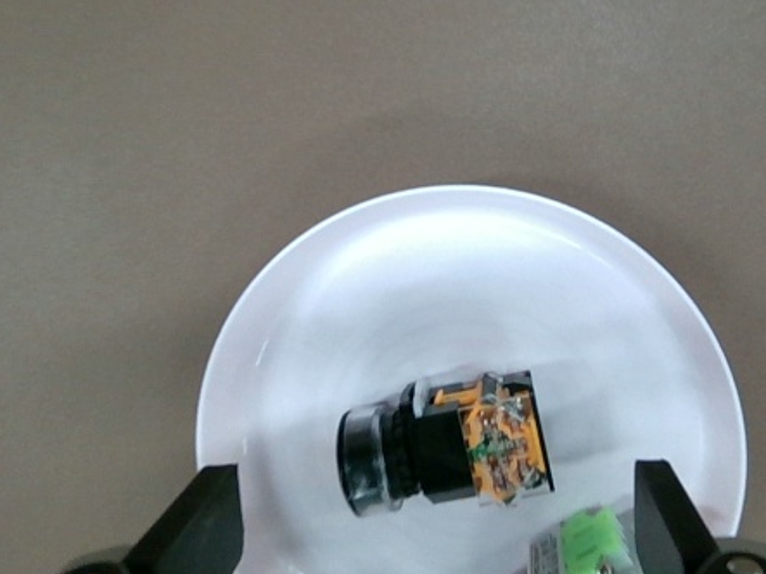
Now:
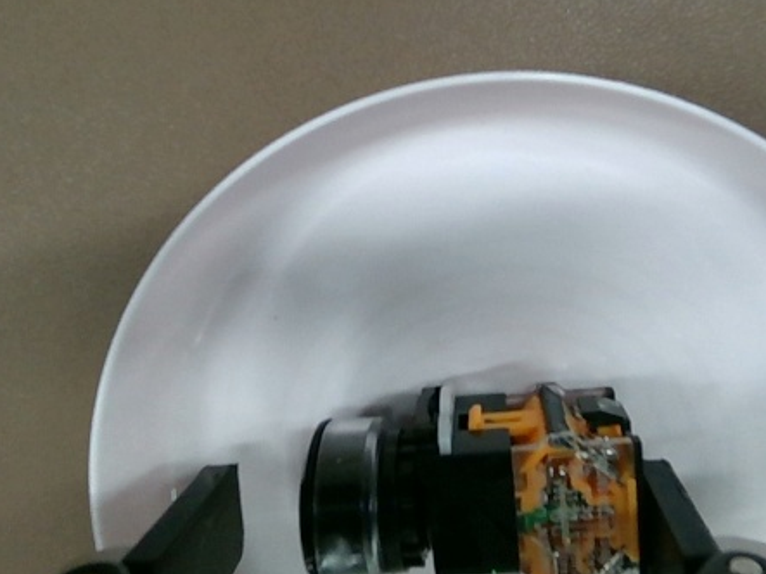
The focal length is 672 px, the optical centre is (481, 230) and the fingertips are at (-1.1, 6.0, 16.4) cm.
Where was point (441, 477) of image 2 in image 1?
[419, 434]
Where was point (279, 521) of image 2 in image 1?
[325, 472]
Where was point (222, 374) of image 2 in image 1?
[276, 382]
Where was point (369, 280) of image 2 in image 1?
[365, 315]
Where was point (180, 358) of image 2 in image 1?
[250, 373]
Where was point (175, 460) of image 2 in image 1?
[251, 439]
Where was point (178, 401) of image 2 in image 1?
[250, 402]
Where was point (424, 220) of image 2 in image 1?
[397, 277]
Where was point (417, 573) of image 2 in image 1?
[415, 497]
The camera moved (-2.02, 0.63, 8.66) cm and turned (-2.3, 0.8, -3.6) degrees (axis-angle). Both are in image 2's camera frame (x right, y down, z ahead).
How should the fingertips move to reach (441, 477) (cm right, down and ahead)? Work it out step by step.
Same point in image 1: (419, 434)
Lens distortion: small
Without the rotation = (419, 434) rotated by (2.3, -0.8, 3.6) degrees = (399, 401)
Shift in y = 401 − 477 = -76 px
Pixels from centre = 401 − 230 = 171 px
Depth = (focal length × move down − pixels from centre × move ahead) / shift = (672 × 0.63 − 171 × 8.66) / (-76) = (423.36 − 1480.86) / (-76) = -1057.5 / (-76) = 13.9 cm
Right of the camera = (x − centre x) × depth / focal length = (441 − 481) × 13.9 / 672 = -0.8 cm
Down from the camera = (y − centre y) × depth / focal length = (477 − 230) × 13.9 / 672 = 5.1 cm
From the fingertips = (right, down, depth) − fingertips = (-0.8, 5.1, 13.9) − (-1.1, 6.0, 16.4) = (0.3, -0.9, -2.5) cm
Between the fingers? maybe
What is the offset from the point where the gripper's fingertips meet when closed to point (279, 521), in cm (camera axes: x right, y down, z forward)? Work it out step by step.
Same point in image 1: (325, 472)
Lens distortion: small
Without the rotation = (325, 472) rotated by (2.3, -0.8, 3.6) degrees = (303, 432)
Shift in y = 432 − 521 = -89 px
Pixels from centre = 432 − 230 = 202 px
Depth = (focal length × move down − pixels from centre × move ahead) / shift = (672 × 0.63 − 202 × 8.66) / (-89) = (423.36 − 1749.32) / (-89) = -1325.96 / (-89) = 14.9 cm
Right of the camera = (x − centre x) × depth / focal length = (279 − 481) × 14.9 / 672 = -4.5 cm
Down from the camera = (y − centre y) × depth / focal length = (521 − 230) × 14.9 / 672 = 6.5 cm
From the fingertips = (right, down, depth) − fingertips = (-4.5, 6.5, 14.9) − (-1.1, 6.0, 16.4) = (-3.4, 0.5, -1.5) cm
Between the fingers? maybe
